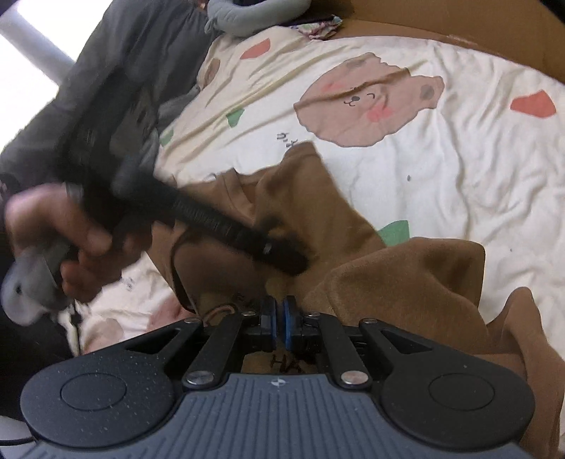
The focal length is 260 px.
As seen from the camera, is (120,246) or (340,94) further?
(340,94)

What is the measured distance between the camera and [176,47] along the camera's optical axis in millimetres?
569

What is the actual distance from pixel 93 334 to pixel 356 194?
503 millimetres

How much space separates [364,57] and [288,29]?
0.26 m

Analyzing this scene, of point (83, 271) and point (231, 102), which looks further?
point (231, 102)

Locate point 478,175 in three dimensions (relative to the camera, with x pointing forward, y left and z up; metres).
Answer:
(0.201, -0.191, 0.065)

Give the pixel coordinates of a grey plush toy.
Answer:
(247, 13)

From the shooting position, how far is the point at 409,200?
23.0 centimetres

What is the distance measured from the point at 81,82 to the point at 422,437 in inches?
37.37

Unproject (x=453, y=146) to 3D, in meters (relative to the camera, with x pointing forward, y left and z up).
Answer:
(0.227, -0.182, 0.102)

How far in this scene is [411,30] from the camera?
39.1 centimetres

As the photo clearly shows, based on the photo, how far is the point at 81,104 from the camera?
103 mm

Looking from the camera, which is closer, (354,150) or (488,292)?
(488,292)

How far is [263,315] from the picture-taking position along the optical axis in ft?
0.34

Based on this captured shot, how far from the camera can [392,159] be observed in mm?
260

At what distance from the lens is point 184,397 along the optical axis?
0.05 metres

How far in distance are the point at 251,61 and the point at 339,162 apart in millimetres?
409

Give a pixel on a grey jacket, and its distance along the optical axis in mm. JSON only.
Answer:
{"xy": [159, 44], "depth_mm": 548}

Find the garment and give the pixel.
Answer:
(388, 282)

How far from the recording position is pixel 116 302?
1.350 feet
